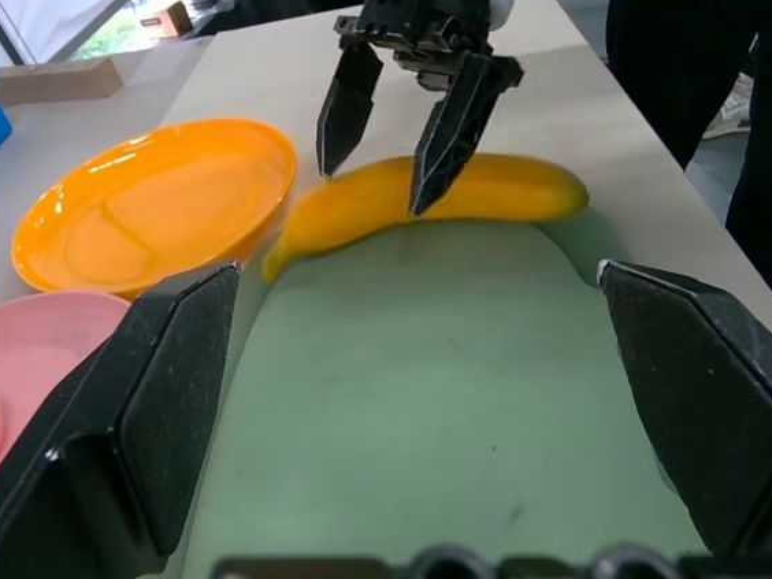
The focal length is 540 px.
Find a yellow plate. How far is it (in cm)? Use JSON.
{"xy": [182, 196], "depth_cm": 39.7}
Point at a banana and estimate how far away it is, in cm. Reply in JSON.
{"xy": [503, 188], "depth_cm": 27.8}
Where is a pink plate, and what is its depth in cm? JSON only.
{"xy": [30, 340], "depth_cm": 29.9}
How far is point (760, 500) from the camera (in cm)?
6.3
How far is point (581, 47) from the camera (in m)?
0.47
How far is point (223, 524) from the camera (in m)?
0.20
